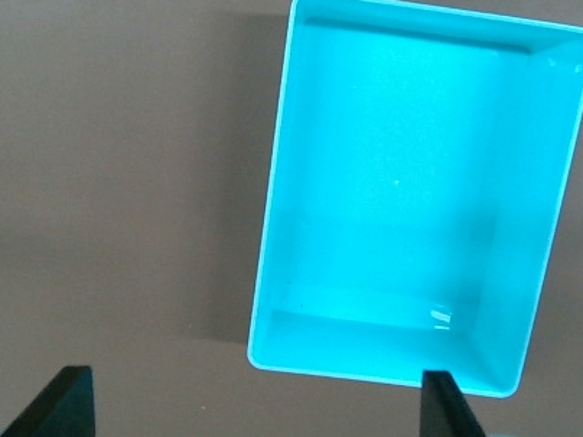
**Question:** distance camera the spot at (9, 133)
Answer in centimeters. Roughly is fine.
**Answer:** Roughly 55 centimeters.

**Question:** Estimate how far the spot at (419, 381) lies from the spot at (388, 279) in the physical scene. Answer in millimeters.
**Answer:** I'd say 115 millimeters.

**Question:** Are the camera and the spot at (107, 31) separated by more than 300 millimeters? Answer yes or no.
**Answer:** Yes

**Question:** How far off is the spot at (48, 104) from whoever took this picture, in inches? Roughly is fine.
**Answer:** The depth is 21 inches.

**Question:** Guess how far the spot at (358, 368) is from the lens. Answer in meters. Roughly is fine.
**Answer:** Its depth is about 0.51 meters.

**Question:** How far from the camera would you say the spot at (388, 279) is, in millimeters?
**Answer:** Its depth is about 581 millimeters.

